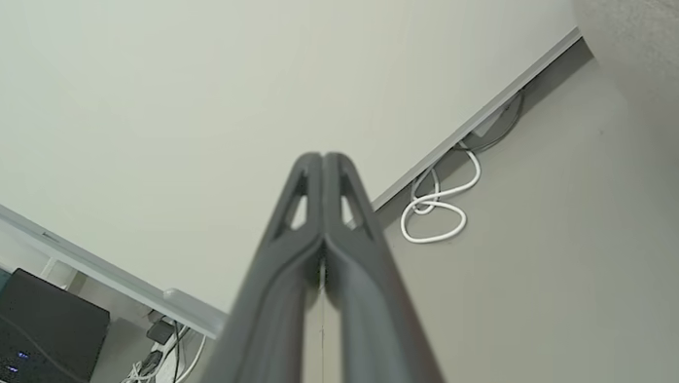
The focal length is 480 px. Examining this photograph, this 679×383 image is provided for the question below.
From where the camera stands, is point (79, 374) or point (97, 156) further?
point (79, 374)

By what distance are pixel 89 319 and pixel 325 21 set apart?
201.7 cm

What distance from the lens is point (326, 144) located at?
2.662ft

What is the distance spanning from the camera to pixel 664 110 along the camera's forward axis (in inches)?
12.91

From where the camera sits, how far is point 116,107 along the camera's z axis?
74.8cm

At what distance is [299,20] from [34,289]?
1.938 metres

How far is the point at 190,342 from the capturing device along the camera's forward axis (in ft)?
4.532

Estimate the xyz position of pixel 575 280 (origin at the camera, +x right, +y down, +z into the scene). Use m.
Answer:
(0.295, 0.110, 0.612)

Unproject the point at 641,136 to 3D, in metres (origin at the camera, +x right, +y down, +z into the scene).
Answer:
(0.404, -0.073, 0.636)

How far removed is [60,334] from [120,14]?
1.795 m

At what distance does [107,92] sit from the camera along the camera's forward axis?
2.394 ft

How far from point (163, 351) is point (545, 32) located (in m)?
1.319

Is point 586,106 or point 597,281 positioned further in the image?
point 586,106

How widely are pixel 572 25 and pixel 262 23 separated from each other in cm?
47.7

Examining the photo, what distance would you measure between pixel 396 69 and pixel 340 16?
0.125 m

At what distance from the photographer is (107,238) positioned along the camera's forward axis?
3.005 feet

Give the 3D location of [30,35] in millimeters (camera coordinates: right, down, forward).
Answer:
(-460, -230, 666)

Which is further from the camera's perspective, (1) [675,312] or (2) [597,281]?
(2) [597,281]

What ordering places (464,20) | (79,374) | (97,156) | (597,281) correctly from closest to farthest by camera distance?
1. (597,281)
2. (464,20)
3. (97,156)
4. (79,374)

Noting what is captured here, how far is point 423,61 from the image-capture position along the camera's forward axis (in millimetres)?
737

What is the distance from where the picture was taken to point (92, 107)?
2.444ft

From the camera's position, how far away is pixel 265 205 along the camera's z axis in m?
0.885

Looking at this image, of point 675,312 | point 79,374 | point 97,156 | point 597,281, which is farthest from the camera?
point 79,374
